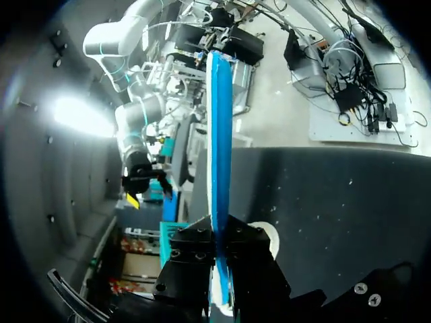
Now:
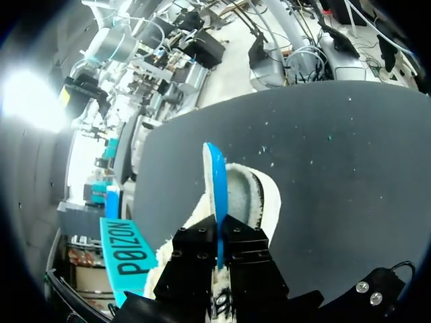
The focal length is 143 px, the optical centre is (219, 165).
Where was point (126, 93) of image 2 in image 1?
[176, 93]
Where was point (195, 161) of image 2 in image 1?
[234, 196]
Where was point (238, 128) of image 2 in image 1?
[262, 182]
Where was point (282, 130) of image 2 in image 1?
[289, 197]
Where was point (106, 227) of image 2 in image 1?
[166, 229]
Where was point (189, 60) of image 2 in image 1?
[230, 59]
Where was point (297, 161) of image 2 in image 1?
[292, 225]
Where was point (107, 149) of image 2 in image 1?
[163, 147]
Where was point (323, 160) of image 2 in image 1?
[308, 231]
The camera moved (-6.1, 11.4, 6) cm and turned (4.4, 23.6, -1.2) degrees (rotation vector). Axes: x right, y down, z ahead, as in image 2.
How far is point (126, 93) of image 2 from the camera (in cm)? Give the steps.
Match in image 1: (176, 93)
Lens distortion: too large to triangulate
Depth ≈ 258.2 cm
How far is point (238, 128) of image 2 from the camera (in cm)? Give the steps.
Match in image 1: (262, 182)
Lens distortion: small
Without the rotation = (262, 182) rotated by (-4.4, -23.6, 1.2) degrees = (201, 193)
Shift in y = 193 - 128 = 65 px
Pixels from centre = 193 - 165 = 28 px
Depth = (focal length × move down - pixels from centre × move ahead) / shift = (143 × 11.4 - 28 × 6) / 65 = (1630.2 - 168) / 65 = 1462.2 / 65 = 22.5 cm
